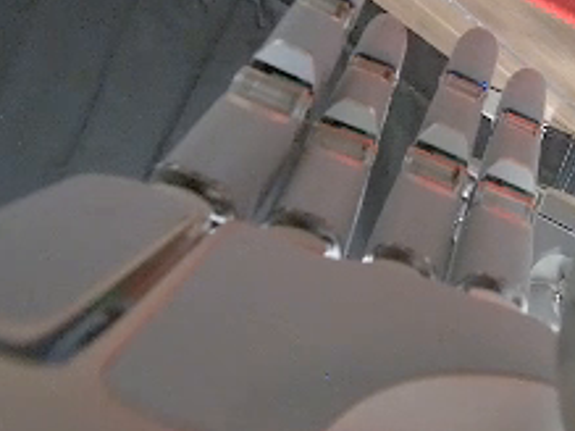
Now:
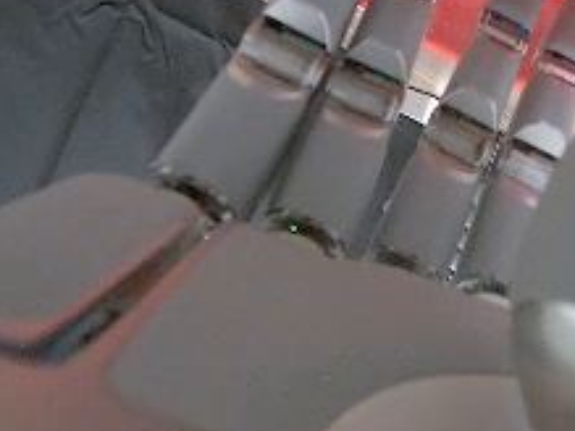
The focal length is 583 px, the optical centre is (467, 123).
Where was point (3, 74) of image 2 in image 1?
[140, 40]
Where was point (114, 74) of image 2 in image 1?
[229, 48]
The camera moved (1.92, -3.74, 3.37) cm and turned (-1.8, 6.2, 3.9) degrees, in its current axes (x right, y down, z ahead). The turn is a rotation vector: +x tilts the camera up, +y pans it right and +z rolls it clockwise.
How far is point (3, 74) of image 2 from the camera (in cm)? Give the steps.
Match in image 1: (140, 40)
Lens distortion: small, but non-square pixels can throw off triangulation
Depth ~ 62.3 cm
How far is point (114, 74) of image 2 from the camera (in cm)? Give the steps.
Match in image 1: (229, 48)
Lens distortion: small, but non-square pixels can throw off triangulation
Depth ~ 69.8 cm
